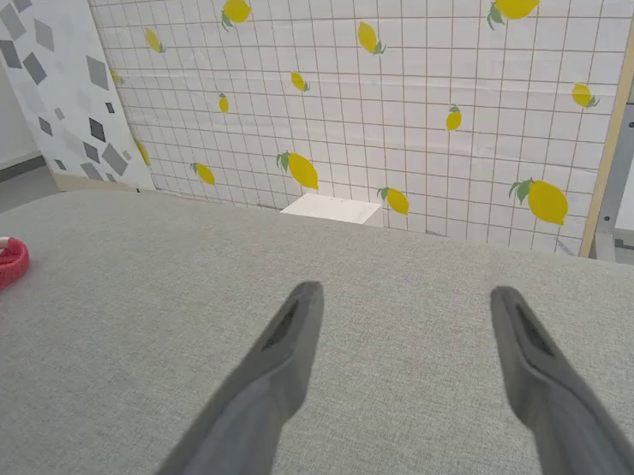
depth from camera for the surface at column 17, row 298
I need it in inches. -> roughly 16.0 inches
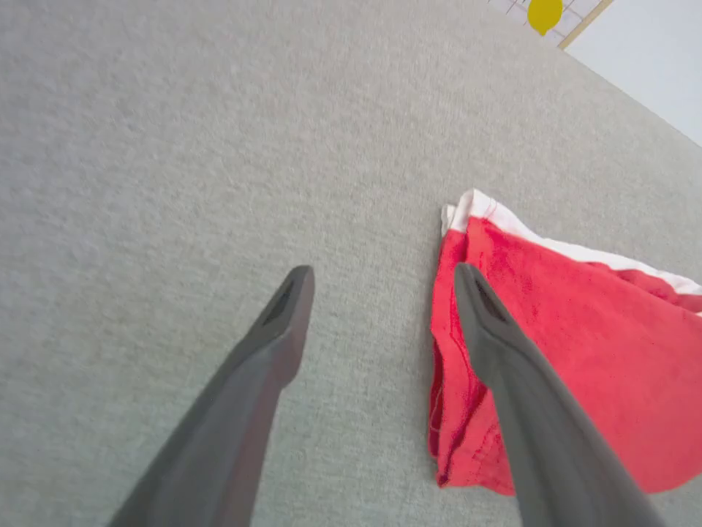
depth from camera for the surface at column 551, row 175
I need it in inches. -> roughly 9.9 inches
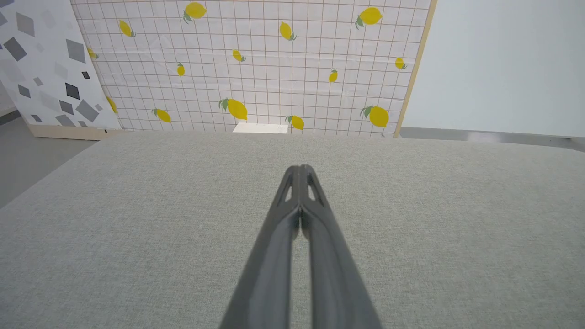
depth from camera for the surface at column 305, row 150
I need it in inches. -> roughly 14.7 inches
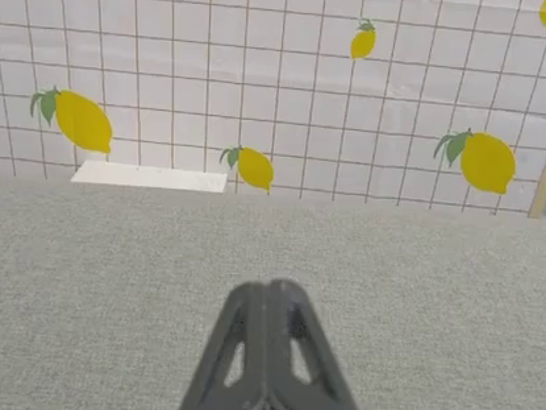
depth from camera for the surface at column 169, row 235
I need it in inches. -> roughly 14.5 inches
